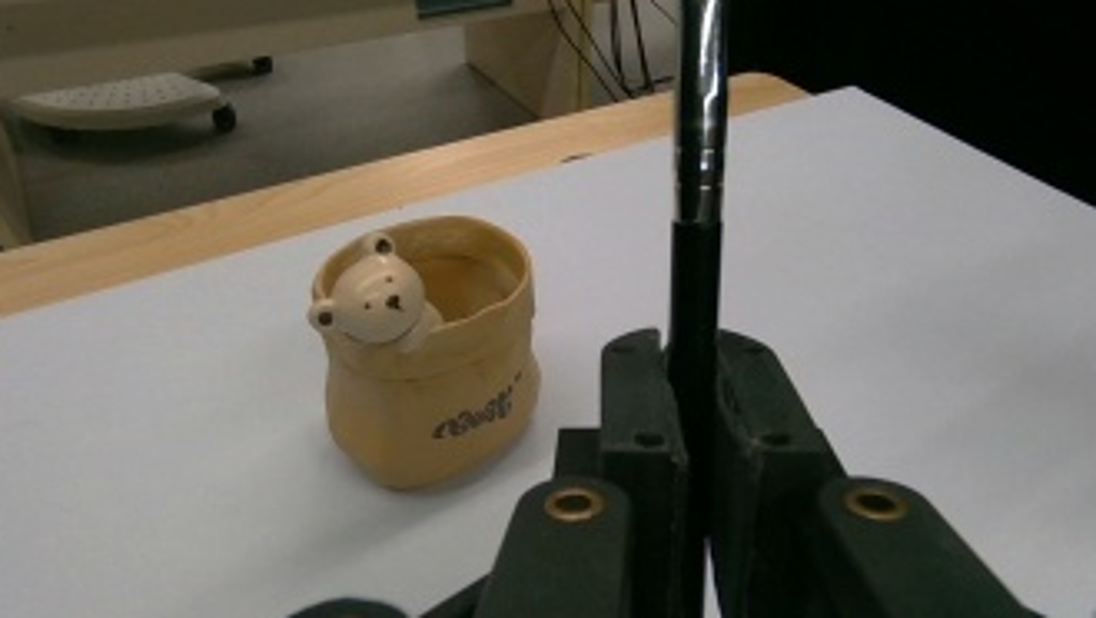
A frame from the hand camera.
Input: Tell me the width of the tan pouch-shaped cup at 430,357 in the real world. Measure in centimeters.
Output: 7.1 cm
